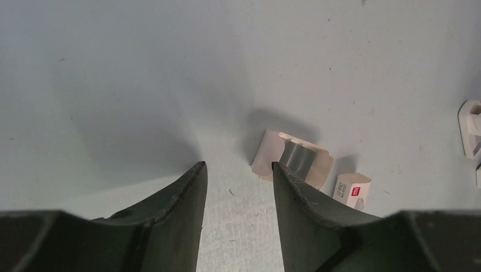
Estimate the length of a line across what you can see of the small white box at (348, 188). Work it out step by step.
Real size: about 2.9 cm
Opposite edges: (336, 186), (368, 193)
Size in the image = sqrt((368 - 336)^2 + (193 - 186)^2) = 33 px
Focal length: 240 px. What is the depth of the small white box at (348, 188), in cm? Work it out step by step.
Distance from the camera = focal length * real size / size in the image = 240 * 2.9 / 33 = 21.1 cm
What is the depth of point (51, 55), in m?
0.103
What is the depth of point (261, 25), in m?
0.145
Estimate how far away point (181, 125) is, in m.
0.138
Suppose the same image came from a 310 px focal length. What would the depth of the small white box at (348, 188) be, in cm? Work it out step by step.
Distance from the camera = focal length * real size / size in the image = 310 * 2.9 / 33 = 27.2 cm
